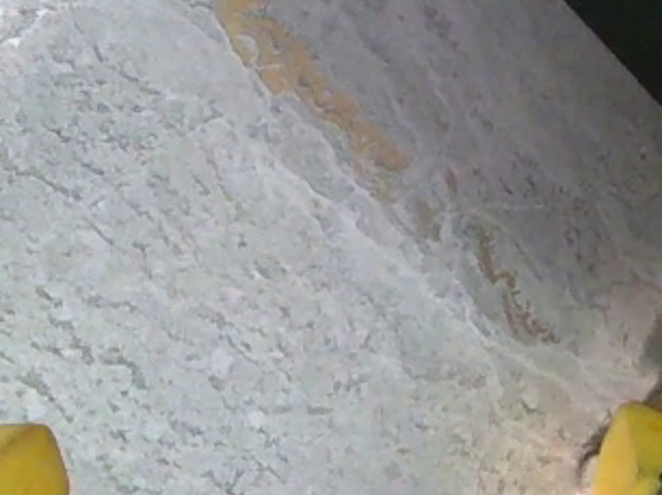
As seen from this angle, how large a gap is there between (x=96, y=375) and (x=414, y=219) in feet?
0.21

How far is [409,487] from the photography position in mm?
181

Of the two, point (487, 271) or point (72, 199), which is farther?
point (487, 271)

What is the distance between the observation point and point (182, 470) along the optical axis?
16.5cm

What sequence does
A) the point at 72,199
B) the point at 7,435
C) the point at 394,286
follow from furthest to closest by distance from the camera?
the point at 394,286 > the point at 72,199 > the point at 7,435

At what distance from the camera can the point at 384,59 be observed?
0.548ft

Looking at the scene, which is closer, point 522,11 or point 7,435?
point 7,435

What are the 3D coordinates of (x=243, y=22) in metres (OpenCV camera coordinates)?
(-0.016, -0.041, 0.157)

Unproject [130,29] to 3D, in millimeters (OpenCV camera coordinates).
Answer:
(-34, -38, 151)

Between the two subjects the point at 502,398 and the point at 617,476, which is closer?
the point at 617,476

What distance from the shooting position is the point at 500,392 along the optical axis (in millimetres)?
186

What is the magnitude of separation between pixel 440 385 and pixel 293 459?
3.3 centimetres

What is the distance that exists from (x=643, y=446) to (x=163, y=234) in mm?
97

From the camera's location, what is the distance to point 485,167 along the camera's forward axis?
0.18m

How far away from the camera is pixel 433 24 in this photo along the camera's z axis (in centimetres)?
17.0

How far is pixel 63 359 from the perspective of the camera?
0.15 m

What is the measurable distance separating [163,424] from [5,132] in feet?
0.19

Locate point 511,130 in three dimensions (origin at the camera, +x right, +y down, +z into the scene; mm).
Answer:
(39, -25, 179)

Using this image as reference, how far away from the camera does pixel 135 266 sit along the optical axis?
0.16m

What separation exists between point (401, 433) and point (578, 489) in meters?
0.05

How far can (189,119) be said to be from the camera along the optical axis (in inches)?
6.16

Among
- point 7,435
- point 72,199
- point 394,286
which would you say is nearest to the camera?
point 7,435

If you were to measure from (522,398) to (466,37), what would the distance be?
0.08 meters
